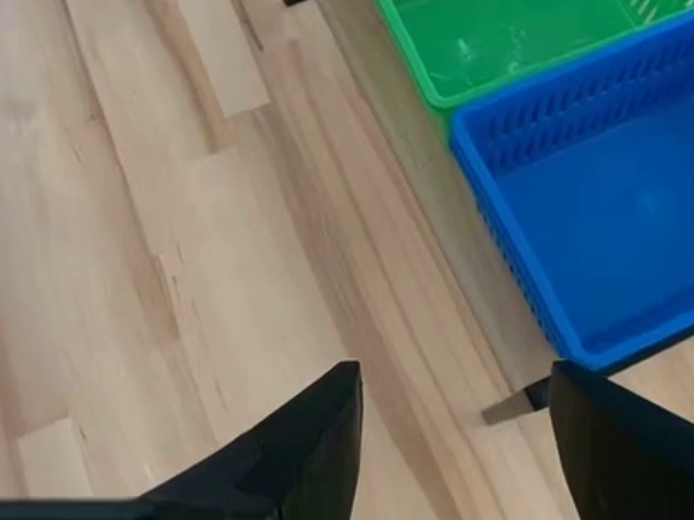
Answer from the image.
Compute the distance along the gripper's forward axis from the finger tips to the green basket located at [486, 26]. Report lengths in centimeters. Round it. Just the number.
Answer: 25
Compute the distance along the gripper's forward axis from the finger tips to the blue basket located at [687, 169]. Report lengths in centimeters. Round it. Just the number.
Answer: 18
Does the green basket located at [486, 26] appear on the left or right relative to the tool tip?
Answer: right
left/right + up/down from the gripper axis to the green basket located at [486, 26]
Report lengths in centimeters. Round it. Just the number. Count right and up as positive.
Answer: [3, 8]
